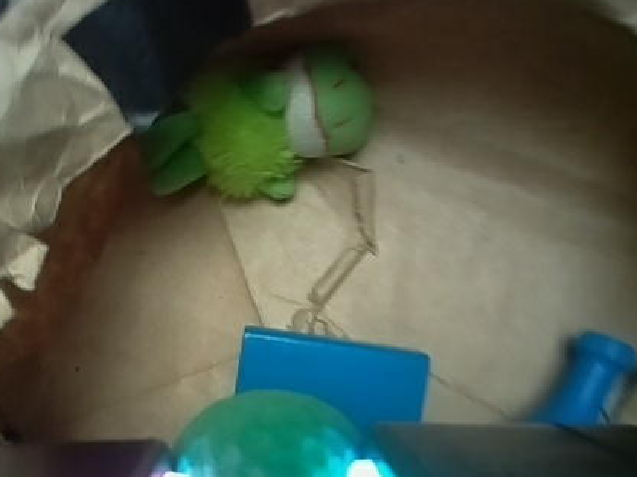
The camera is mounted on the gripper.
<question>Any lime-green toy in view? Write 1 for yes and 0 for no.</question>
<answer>1</answer>
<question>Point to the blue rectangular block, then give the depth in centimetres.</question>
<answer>(329, 375), 16.6 centimetres</answer>
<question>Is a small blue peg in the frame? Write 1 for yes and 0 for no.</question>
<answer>1</answer>
